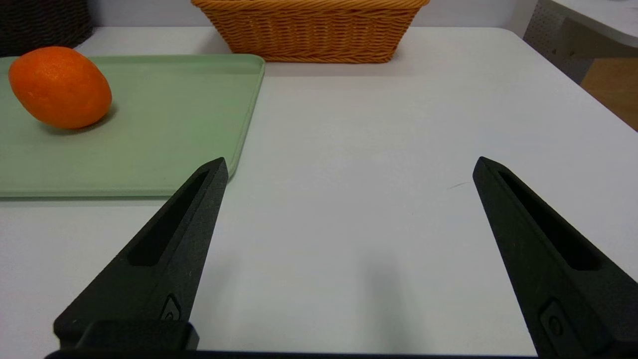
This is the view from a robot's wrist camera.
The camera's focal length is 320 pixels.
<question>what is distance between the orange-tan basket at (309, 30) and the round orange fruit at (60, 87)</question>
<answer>roughly 10.7 in</answer>
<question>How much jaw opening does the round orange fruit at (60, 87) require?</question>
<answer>roughly 2.8 in</answer>
